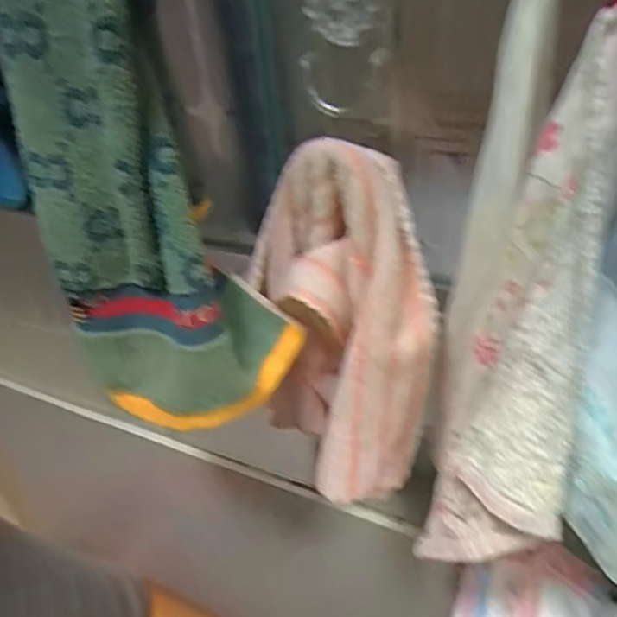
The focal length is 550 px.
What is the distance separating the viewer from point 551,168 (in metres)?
0.304

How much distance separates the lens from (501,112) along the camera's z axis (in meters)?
0.330

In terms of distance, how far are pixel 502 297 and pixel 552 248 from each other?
0.147 feet

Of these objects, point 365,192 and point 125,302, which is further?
point 125,302

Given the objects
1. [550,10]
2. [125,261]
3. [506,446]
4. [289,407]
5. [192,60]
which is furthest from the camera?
[289,407]

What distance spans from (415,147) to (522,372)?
0.181 metres

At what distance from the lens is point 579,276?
12.77 inches

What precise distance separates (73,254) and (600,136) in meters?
0.344

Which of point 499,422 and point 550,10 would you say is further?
point 499,422

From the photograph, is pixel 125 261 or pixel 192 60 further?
pixel 192 60

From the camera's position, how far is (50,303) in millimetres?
803

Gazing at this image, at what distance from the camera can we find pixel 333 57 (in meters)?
0.377

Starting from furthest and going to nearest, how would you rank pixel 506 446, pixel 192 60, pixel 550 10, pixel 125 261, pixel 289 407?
1. pixel 289 407
2. pixel 192 60
3. pixel 125 261
4. pixel 506 446
5. pixel 550 10

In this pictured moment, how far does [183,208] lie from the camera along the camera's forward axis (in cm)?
36.8

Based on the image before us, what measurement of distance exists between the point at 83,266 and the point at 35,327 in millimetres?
515

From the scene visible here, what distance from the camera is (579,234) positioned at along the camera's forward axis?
31.7cm

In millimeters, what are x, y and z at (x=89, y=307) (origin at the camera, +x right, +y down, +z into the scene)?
(-169, -1, 425)

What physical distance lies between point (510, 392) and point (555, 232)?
10.5 cm

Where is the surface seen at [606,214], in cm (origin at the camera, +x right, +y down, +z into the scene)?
(17.0, -5.4, 31.6)

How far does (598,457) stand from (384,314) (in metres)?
0.166

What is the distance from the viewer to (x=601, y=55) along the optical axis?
0.278 m

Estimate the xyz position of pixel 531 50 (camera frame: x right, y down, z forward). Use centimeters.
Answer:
(12.2, -14.1, 30.2)

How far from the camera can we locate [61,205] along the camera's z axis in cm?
37.5
